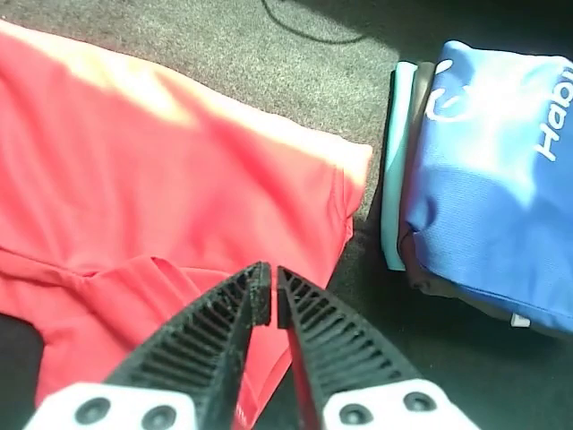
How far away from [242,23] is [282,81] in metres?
0.049

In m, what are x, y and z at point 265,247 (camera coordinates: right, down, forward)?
(-0.009, 0.021, 0.221)

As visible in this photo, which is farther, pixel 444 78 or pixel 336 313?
pixel 444 78

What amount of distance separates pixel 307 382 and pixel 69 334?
7.46 inches

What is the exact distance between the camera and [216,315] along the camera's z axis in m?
0.105

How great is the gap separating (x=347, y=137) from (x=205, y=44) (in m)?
0.114

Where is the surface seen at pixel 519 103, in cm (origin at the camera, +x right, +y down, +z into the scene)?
(13.3, -5.9, 22.9)

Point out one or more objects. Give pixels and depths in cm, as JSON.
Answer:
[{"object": "blue shirt", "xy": [492, 179], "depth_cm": 21.4}]

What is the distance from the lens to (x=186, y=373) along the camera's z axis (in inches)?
3.37

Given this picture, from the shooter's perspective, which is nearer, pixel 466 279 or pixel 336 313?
pixel 336 313

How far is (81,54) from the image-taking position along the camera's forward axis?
0.241 meters

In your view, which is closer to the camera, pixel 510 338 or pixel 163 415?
pixel 163 415

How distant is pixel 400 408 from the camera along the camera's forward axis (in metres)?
0.073

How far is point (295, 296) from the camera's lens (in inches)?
4.59

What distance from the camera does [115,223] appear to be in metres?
0.223

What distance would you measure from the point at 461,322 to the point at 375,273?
0.066 metres

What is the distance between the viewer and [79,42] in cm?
24.3

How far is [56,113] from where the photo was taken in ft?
0.770
